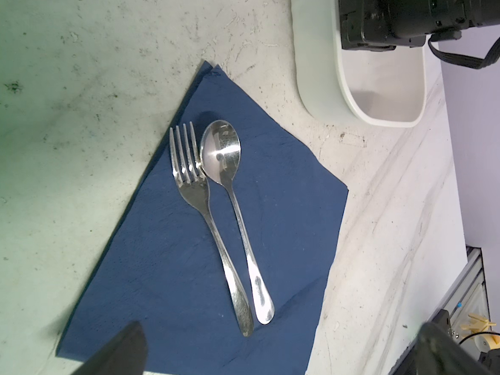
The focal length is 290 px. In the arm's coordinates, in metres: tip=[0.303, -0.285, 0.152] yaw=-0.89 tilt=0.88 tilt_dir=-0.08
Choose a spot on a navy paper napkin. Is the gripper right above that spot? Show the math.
Navy paper napkin: at (157, 283)
Going straight down, the gripper lands at: (156, 277)
Gap right in the image ≈ 0.000 m
Gap up in the image ≈ -0.004 m
Image right, in the arm's axes = (cos(yaw), sin(yaw)) = (cos(-0.89), sin(-0.89)) = (0.629, -0.777)
Image up, in the arm's axes = (-sin(yaw), cos(yaw)) = (0.777, 0.629)
Move = gap right · image right + gap up · image up = 0.000 · (0.629, -0.777) + (-0.004) · (0.777, 0.629) = (-0.003, -0.003) m
New position = tip + move = (0.303, -0.285) + (-0.003, -0.003) = (0.300, -0.288) m
Length of the move = √((-0.003)² + (-0.003)²) = 0.004 m
Lined up (within 0.02 m)? 0.004 < 0.02, so yes
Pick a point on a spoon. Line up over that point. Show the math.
Spoon: at (219, 139)
Going straight down, the gripper lands at: (156, 277)
Gap right in the image ≈ 0.033 m
Gap up in the image ≈ 0.089 m
Image right, in the arm's axes = (cos(yaw), sin(yaw)) = (cos(-0.89), sin(-0.89)) = (0.629, -0.777)
Image up, in the arm's axes = (-sin(yaw), cos(yaw)) = (0.777, 0.629)
Move = gap right · image right + gap up · image up = 0.033 · (0.629, -0.777) + 0.089 · (0.777, 0.629) = (0.090, 0.030) m
New position = tip + move = (0.303, -0.285) + (0.090, 0.030) = (0.393, -0.255) m
Length of the move = √(0.090² + 0.030²) = 0.095 m
Already lined up (within 0.02 m)? 0.095 ≥ 0.02, so no
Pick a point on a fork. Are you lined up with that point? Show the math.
Fork: at (188, 174)
Going straight down, the gripper lands at: (156, 277)
Gap right in the image ≈ 0.017 m
Gap up in the image ≈ 0.066 m
Image right, in the arm's axes = (cos(yaw), sin(yaw)) = (cos(-0.89), sin(-0.89)) = (0.629, -0.777)
Image up, in the arm's axes = (-sin(yaw), cos(yaw)) = (0.777, 0.629)
Move = gap right · image right + gap up · image up = 0.017 · (0.629, -0.777) + 0.066 · (0.777, 0.629) = (0.062, 0.028) m
New position = tip + move = (0.303, -0.285) + (0.062, 0.028) = (0.365, -0.257) m
Length of the move = √(0.062² + 0.028²) = 0.068 m
Lined up (within 0.02 m)? 0.068 ≥ 0.02, so no
